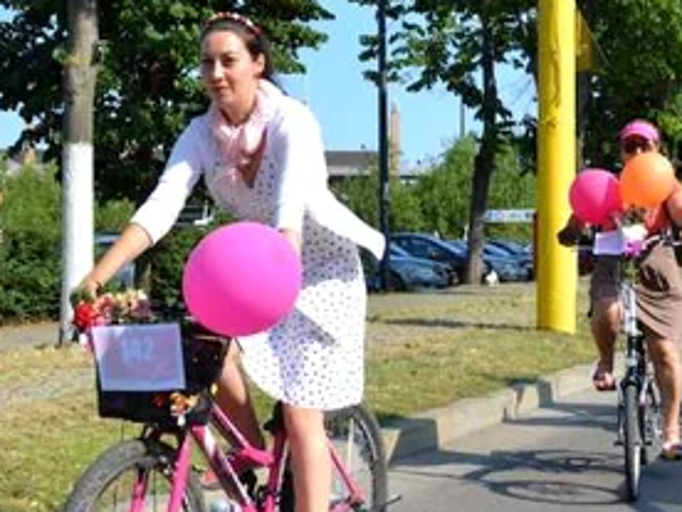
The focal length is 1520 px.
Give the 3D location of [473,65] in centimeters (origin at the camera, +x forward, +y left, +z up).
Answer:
(3314, -286, 409)

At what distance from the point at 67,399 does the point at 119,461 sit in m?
5.61

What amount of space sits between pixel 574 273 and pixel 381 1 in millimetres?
15869

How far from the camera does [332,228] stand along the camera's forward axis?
15.8 feet

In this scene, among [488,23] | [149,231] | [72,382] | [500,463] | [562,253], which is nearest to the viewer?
[149,231]

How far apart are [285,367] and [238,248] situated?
0.68 m

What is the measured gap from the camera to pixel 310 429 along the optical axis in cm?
480

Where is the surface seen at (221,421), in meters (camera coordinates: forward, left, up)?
(4.65, 0.37, -0.51)

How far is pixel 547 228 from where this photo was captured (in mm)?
16092

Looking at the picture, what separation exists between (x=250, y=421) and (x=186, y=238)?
753 inches

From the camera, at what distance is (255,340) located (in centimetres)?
483

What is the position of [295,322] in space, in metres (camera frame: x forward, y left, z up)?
(4.89, 0.15, -0.22)

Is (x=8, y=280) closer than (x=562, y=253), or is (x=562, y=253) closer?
(x=562, y=253)

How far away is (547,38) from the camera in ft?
51.7

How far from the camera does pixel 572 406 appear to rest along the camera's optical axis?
11.1 m

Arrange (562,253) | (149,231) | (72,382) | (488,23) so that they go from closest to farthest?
(149,231)
(72,382)
(562,253)
(488,23)

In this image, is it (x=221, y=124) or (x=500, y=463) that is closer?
(x=221, y=124)

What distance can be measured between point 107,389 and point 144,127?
61.3 ft

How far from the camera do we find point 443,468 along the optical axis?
8.45 meters

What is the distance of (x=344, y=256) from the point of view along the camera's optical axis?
500 cm

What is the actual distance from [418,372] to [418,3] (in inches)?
747

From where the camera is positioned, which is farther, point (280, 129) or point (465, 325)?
point (465, 325)

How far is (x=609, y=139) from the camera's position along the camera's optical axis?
1223 inches
